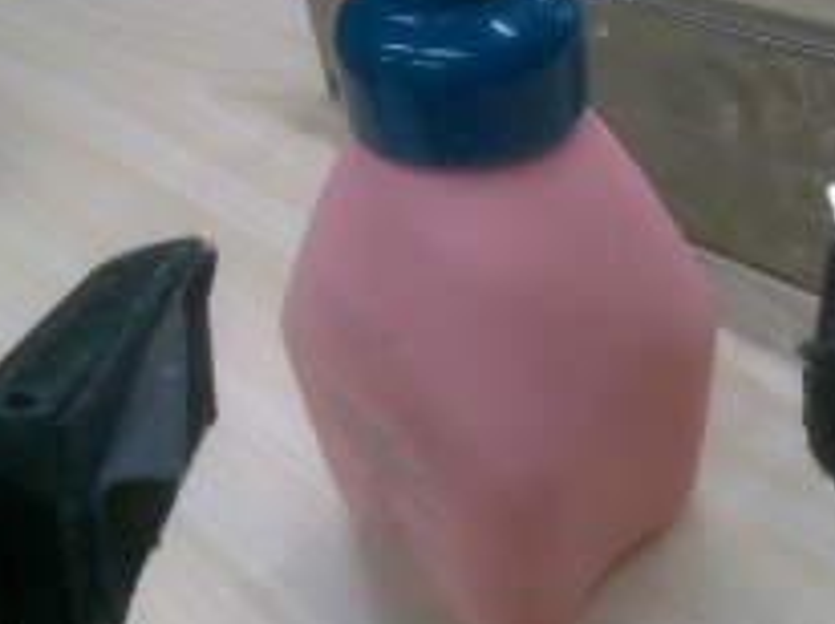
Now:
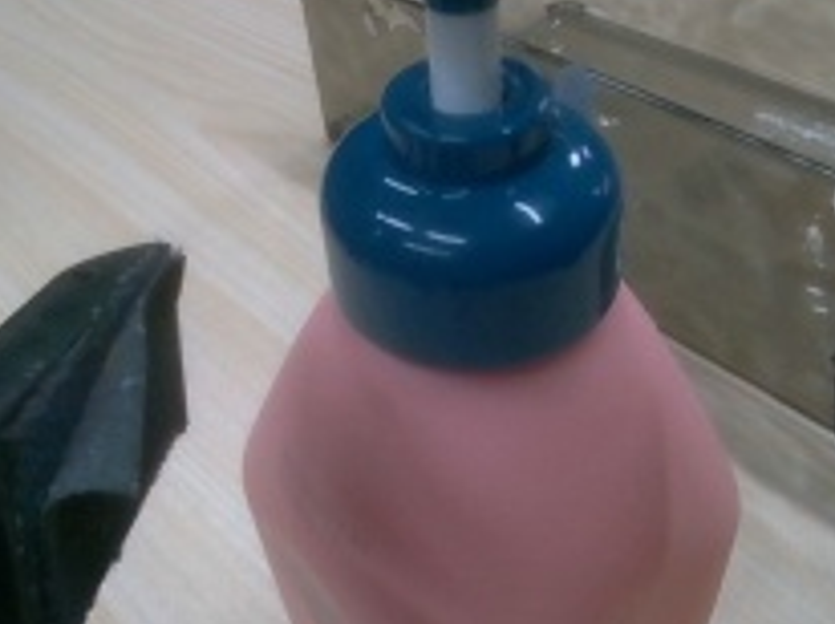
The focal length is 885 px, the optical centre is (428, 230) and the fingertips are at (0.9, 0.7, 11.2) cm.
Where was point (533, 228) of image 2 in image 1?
[507, 41]
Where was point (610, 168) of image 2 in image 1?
[573, 1]
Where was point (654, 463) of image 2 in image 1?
[633, 257]
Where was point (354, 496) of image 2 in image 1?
[380, 297]
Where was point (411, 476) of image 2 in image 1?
[427, 274]
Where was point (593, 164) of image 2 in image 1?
out of view
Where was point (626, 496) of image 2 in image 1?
[610, 284]
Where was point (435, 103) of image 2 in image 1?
out of view
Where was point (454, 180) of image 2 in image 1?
[443, 8]
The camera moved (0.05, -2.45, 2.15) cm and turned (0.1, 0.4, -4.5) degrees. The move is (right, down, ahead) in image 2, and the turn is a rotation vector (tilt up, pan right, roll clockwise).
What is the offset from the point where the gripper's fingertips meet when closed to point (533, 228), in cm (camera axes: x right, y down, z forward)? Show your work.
Same point in image 1: (507, 41)
Lens distortion: small
Corrected for the turn = (507, 41) rotated by (-0.1, -0.4, 4.5) degrees = (515, 49)
Parallax in y = 49 − 228 = -179 px
Pixels from centre = 49 − 230 = -181 px
Depth = (focal length × move down − pixels from centre × move ahead) ÷ parallax = (885 × (-2.45) − (-181) × 2.15) ÷ (-179) = (-2168.25 − (-389.15)) ÷ (-179) = -1779.1 ÷ (-179) = 9.9 cm
Right of the camera = (x − centre x) × depth ÷ focal length = (533 − 428) × 9.9 ÷ 885 = 1.2 cm
Down from the camera = (y − centre y) × depth ÷ focal length = (228 − 230) × 9.9 ÷ 885 = 0.0 cm
Offset = (right, down, depth) − fingertips = (1.2, 0.0, 9.9) − (0.9, 0.7, 11.2) = (0.3, -0.7, -1.3) cm
Between the fingers? maybe
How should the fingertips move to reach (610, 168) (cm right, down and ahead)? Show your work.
Same point in image 1: (573, 1)
Lens distortion: small
Corrected for the turn = (573, 1) rotated by (-0.1, -0.4, 4.5) degrees = (584, 15)
Parallax in y = 15 − 168 = -153 px
Pixels from centre = 15 − 230 = -215 px
Depth = (focal length × move down − pixels from centre × move ahead) ÷ parallax = (885 × (-2.45) − (-215) × 2.15) ÷ (-153) = (-2168.25 − (-462.25)) ÷ (-153) = -1706 ÷ (-153) = 11.2 cm
Right of the camera = (x − centre x) × depth ÷ focal length = (610 − 428) × 11.2 ÷ 885 = 2.3 cm
Down from the camera = (y − centre y) × depth ÷ focal length = (168 − 230) × 11.2 ÷ 885 = -0.8 cm
Offset = (right, down, depth) − fingertips = (2.3, -0.8, 11.2) − (0.9, 0.7, 11.2) = (1.4, -1.5, 0.0) cm
Between the fingers? maybe
